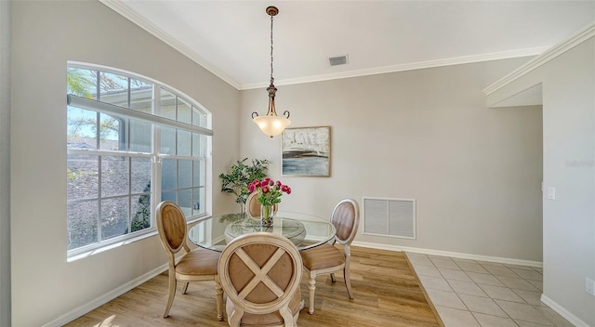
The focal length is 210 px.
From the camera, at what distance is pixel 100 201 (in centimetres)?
210

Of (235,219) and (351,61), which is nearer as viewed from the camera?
(235,219)

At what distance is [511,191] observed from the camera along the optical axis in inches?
115

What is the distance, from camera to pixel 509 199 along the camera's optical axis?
294 centimetres

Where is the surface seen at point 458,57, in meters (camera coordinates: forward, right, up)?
(3.08, 2.36, 1.56)

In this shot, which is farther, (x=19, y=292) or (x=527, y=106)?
(x=527, y=106)

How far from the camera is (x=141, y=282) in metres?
2.38

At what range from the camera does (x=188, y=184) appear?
3.21m

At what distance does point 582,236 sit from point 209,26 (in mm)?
4121

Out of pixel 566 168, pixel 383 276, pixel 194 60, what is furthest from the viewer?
pixel 194 60

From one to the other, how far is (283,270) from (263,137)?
318cm

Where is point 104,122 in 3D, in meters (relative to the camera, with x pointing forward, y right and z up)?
(2.13, -1.95, 0.42)

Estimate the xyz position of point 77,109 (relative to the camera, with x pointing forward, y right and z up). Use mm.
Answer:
(1932, -2016, 499)

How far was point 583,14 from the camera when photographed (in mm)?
2158

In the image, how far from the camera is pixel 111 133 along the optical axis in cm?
219

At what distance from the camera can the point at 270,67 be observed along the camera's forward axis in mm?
3422

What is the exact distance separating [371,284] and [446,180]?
1973 millimetres

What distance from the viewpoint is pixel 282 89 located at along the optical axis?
4.01m

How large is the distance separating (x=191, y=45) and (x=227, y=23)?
0.82 m

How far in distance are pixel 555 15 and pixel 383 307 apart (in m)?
3.48

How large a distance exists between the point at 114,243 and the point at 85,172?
0.79 metres

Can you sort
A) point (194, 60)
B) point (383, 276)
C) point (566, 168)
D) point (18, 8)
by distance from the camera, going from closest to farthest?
point (18, 8)
point (566, 168)
point (383, 276)
point (194, 60)

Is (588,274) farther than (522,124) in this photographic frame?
No
